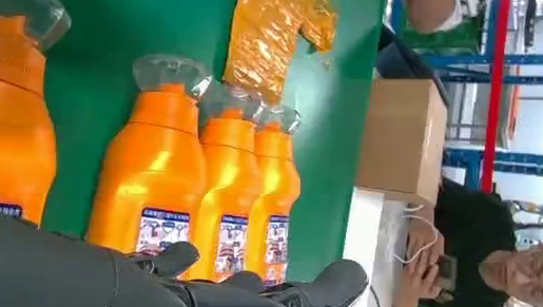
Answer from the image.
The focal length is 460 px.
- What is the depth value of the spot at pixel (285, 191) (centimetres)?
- approximately 49.3 cm
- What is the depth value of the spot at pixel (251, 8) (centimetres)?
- approximately 50.9 cm
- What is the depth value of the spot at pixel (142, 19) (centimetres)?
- approximately 38.1 cm
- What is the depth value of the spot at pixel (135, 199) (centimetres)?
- approximately 32.6 cm
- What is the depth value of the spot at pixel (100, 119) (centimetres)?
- approximately 34.8 cm
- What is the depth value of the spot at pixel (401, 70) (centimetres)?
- approximately 97.5 cm
